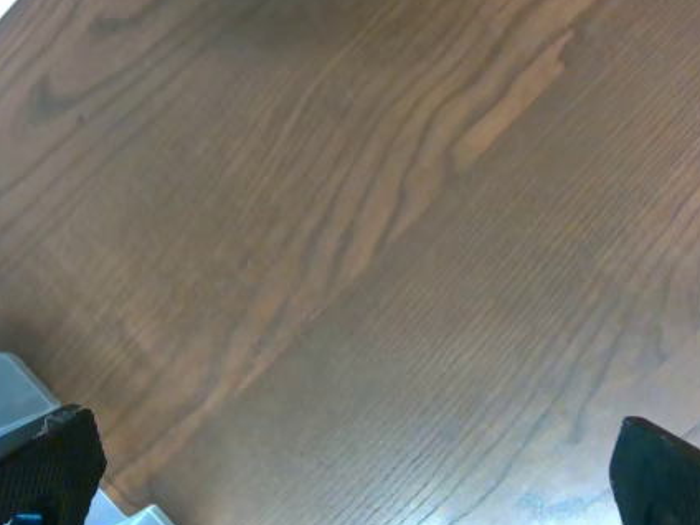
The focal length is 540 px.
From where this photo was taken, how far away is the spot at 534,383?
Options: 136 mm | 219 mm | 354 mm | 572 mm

354 mm

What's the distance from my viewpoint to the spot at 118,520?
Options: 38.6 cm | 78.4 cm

38.6 cm

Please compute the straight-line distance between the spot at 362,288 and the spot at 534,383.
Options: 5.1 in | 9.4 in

5.1 in

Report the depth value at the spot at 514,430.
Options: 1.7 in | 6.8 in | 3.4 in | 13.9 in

13.9 in

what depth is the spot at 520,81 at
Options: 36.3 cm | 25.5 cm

36.3 cm

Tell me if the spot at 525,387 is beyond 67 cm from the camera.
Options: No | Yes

No

